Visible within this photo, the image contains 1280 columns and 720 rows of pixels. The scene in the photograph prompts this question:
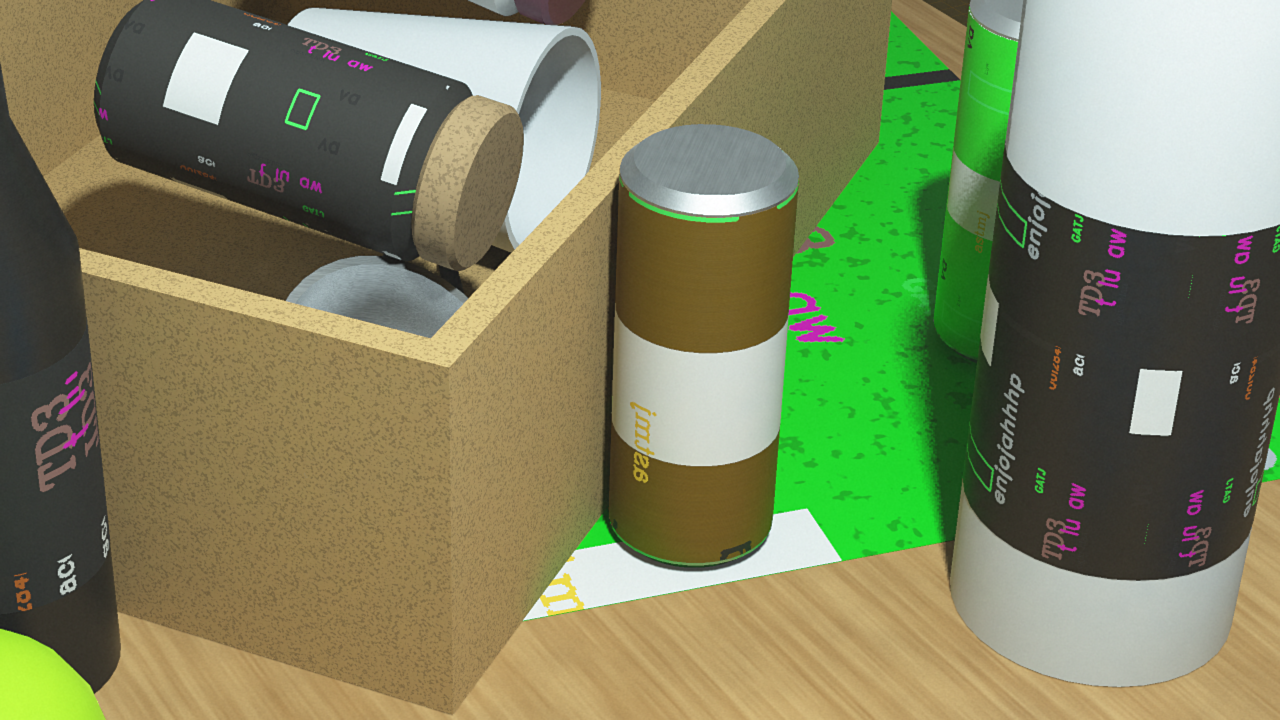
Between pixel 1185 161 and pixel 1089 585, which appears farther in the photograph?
pixel 1089 585

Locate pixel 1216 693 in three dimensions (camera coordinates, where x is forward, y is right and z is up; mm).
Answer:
(731, 172, -100)

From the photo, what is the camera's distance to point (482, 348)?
0.665 m

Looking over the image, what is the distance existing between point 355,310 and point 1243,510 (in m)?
0.289

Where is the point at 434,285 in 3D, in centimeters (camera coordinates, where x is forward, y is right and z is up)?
(80.3, -6.7, 2.4)

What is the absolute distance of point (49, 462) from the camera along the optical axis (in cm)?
66.4

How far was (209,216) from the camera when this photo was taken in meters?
0.947

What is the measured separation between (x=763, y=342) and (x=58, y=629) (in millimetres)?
221

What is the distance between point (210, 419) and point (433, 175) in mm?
121

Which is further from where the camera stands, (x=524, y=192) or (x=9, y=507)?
(x=524, y=192)

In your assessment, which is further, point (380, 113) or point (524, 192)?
point (524, 192)

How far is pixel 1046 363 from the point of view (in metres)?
0.685

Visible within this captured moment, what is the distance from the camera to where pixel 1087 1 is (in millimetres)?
629

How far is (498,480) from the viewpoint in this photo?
70.1cm

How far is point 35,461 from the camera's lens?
0.660m

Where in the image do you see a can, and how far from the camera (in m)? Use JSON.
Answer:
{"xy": [700, 342], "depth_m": 0.724}

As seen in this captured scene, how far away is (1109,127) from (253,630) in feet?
0.951

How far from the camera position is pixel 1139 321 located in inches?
26.13
